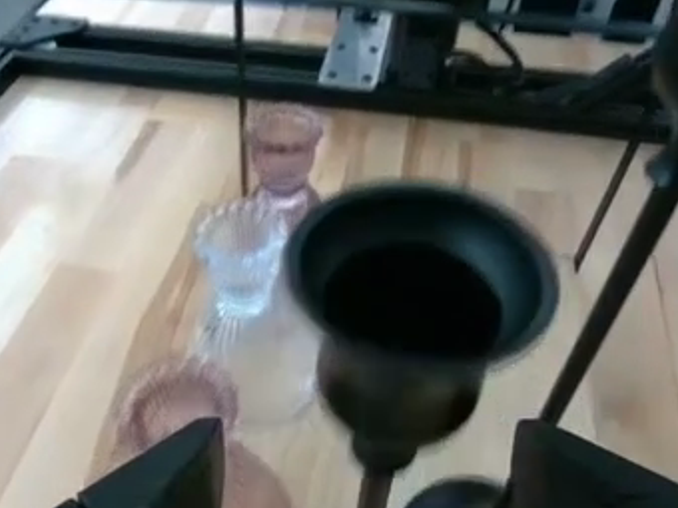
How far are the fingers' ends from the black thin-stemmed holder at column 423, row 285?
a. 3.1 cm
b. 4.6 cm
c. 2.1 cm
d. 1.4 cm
a.
